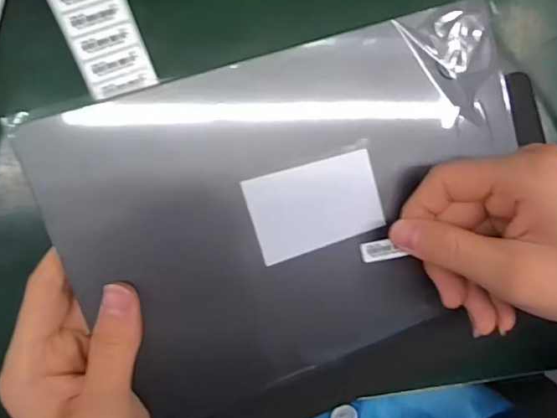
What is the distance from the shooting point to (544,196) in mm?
208

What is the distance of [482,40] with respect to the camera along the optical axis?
264mm

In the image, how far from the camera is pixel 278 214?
0.806ft

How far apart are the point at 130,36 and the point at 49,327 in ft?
0.50

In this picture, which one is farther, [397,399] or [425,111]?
[397,399]

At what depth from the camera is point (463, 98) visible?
265mm

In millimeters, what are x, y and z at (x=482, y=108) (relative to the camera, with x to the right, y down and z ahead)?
(115, -57, 268)

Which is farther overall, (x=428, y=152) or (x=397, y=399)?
(x=397, y=399)

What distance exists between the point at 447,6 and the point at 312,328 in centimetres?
19.7

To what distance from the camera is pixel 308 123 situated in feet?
0.82

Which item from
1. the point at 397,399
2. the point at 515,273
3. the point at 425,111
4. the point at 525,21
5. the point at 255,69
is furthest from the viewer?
the point at 397,399

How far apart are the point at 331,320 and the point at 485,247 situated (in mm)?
103

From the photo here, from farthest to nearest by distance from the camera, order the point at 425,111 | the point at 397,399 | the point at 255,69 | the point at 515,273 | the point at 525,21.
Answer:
the point at 397,399
the point at 525,21
the point at 425,111
the point at 255,69
the point at 515,273

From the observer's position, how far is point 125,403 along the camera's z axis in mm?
210

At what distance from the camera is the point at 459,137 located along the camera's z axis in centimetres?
26.6

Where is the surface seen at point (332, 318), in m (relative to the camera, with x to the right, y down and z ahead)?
(0.033, 0.067, 0.284)

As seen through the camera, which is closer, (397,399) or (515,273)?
(515,273)

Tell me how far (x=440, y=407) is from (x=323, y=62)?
0.947 ft

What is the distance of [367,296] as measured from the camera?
28.5 centimetres

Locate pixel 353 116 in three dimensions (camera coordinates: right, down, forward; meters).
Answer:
(0.040, -0.049, 0.253)

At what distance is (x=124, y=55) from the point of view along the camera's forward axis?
0.25m

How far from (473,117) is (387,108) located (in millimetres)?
52

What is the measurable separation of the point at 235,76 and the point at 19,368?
170 millimetres
